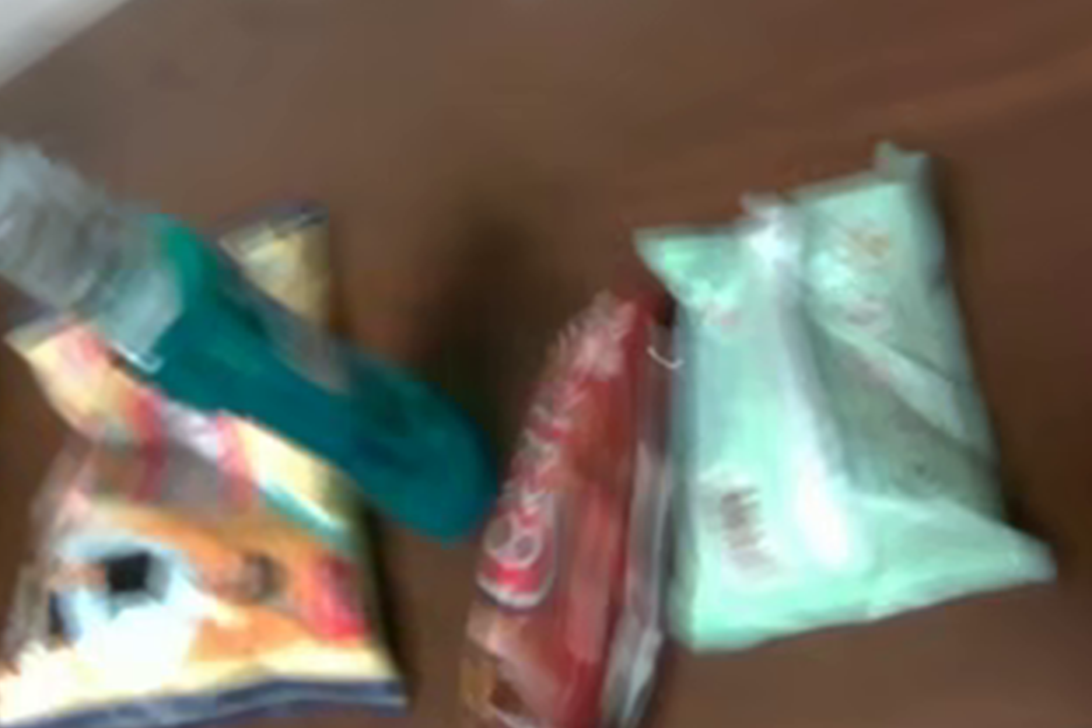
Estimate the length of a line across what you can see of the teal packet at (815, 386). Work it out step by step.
Real size ≈ 11.0 cm
Opposite edges: (773, 202), (868, 618)
Size in the image = √((868 - 773)² + (618 - 202)²) = 427 px
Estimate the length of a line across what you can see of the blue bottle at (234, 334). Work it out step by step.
Real size ≈ 3.5 cm
Opposite edges: (189, 404), (262, 293)
Size in the image = √((262 - 189)² + (404 - 293)²) = 133 px
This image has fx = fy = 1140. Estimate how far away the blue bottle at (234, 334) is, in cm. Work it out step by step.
Depth = focal length · real size / size in the image = 1140 · 3.5 / 133 = 30.0 cm
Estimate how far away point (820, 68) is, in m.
0.349
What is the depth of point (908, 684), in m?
0.260
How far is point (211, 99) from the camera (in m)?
0.604
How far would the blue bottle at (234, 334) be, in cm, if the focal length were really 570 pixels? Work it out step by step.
Depth = focal length · real size / size in the image = 570 · 3.5 / 133 = 15.0 cm
